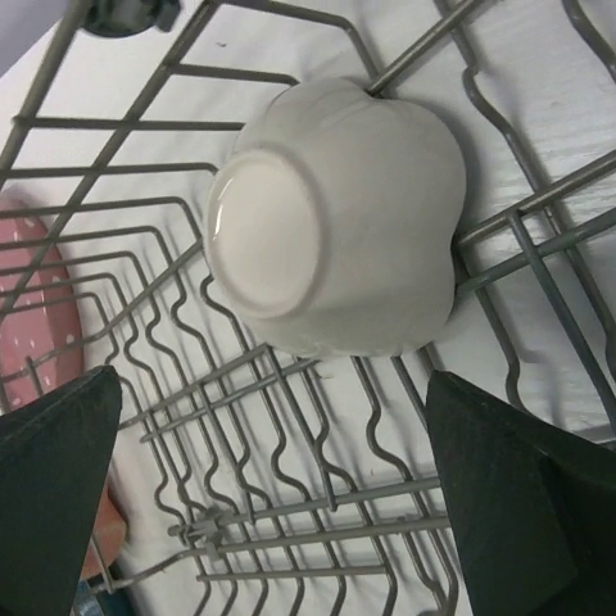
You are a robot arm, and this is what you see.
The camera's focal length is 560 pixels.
**Question:** Relative to the dish rack at <297, 493>, where is the white bowl at <338, 186> along the camera's left/right, up/down and forward/back axes? In metres, please. Roughly is fine.
**Answer:** Right 0.01 metres, up 0.12 metres and back 0.10 metres

**Question:** Is the white bowl at <338, 186> wider than what fits between fingers that open to 0.058 metres?
**Answer:** Yes

